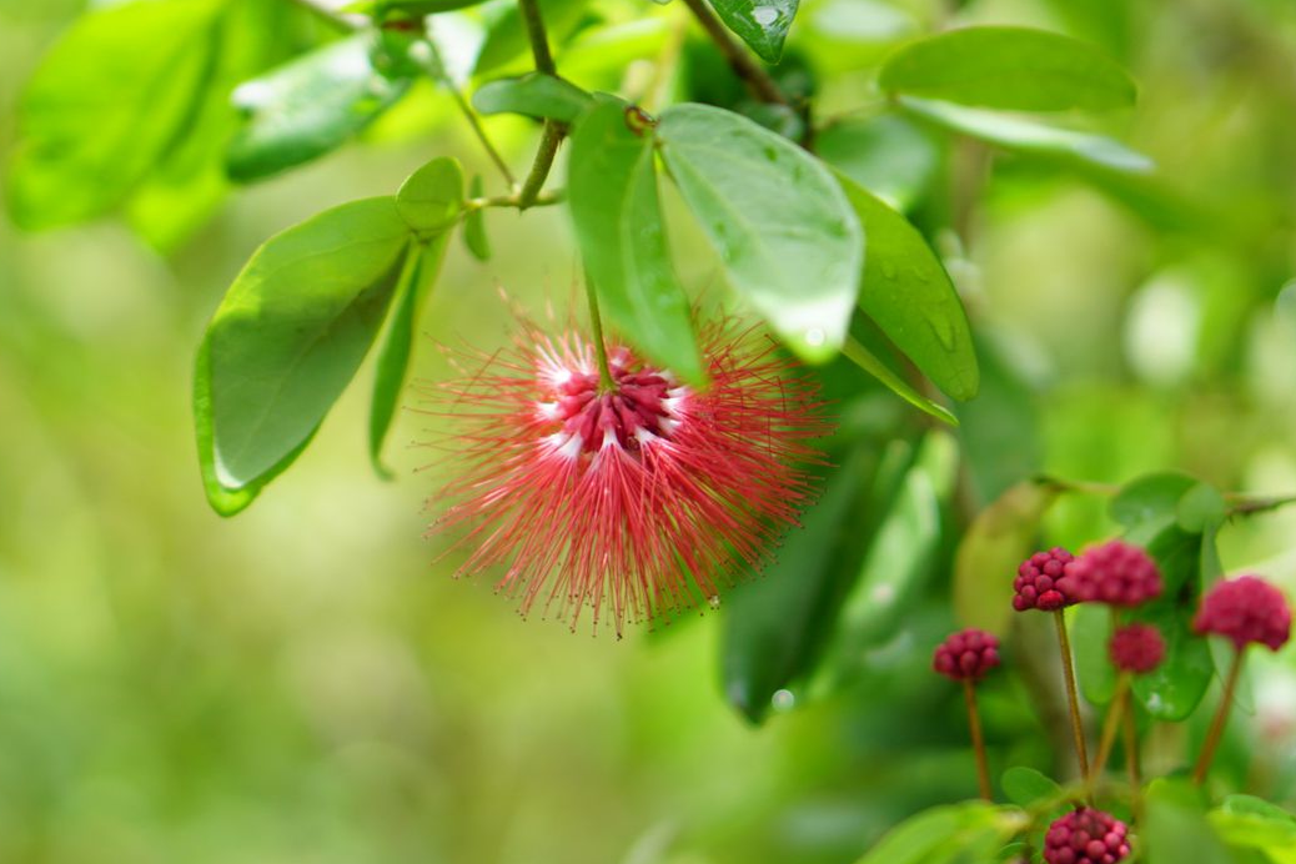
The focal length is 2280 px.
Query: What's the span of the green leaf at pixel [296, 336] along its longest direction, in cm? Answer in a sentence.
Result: The object referred to as the green leaf at pixel [296, 336] is roughly 4.9 cm long.
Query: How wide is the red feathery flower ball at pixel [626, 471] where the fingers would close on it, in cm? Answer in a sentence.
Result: A gripper closing on the red feathery flower ball at pixel [626, 471] needs an opening of about 6.2 cm.
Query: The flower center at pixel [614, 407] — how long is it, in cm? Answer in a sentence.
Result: A ruler laid along the flower center at pixel [614, 407] would read about 2.3 cm.
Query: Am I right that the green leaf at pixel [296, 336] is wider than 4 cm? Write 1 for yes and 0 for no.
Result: 0
